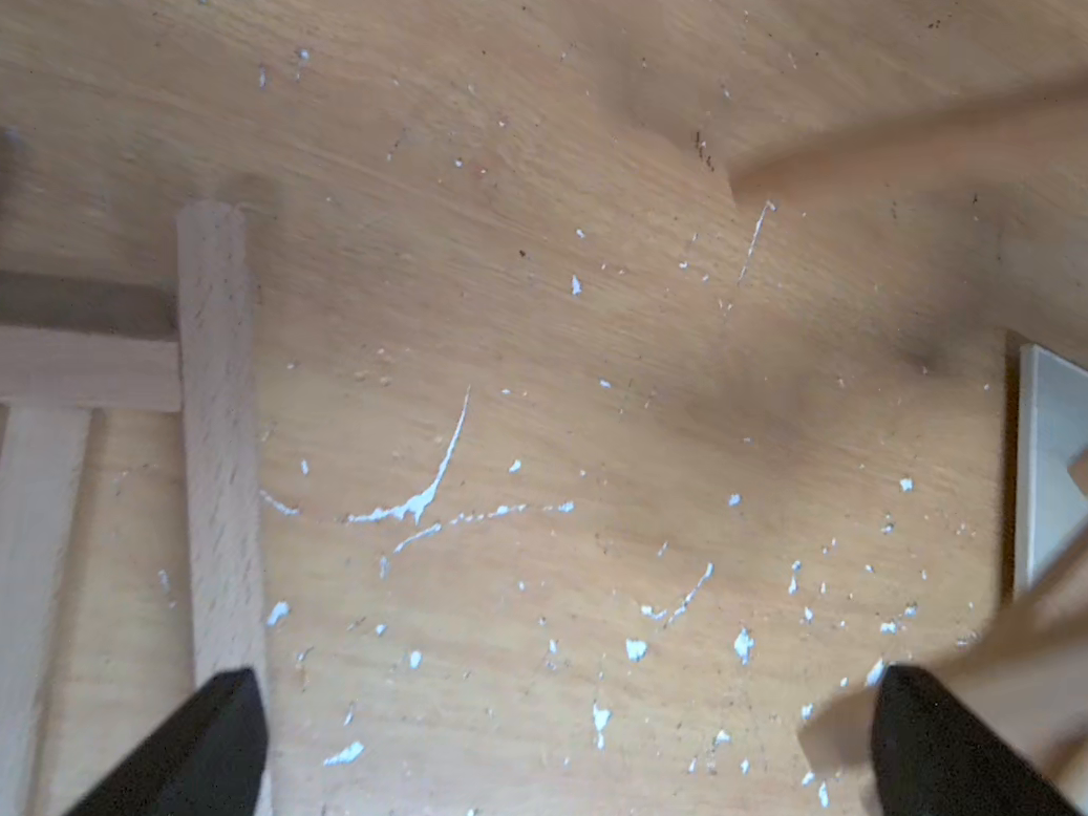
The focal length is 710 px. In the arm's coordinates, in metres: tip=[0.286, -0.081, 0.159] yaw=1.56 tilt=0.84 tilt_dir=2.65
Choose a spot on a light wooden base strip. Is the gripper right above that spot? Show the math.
Light wooden base strip: pixel (8, 634)
Spot straight below the gripper: (338, 589)
Offset right in the picture ≈ -0.084 m
Offset up in the picture ≈ -0.005 m
Picture right, in the arm's axes = (cos(yaw), sin(yaw)) = (cos(1.56), sin(1.56)) = (0.011, 1.000)
Picture up, in the arm's axes = (-sin(yaw), cos(yaw)) = (-1.000, 0.011)
Move = offset right * picture right + offset up * picture up = -0.084 * (0.011, 1.000) + (-0.005) * (-1.000, 0.011) = (0.004, -0.084) m
Target = tip + move = (0.286, -0.081) + (0.004, -0.084) = (0.290, -0.165) m
Distance to move = sqrt(0.004^2 + (-0.084)^2) = 0.084 m
Lined up (within 0.02 m)? 0.084 >= 0.02, so no
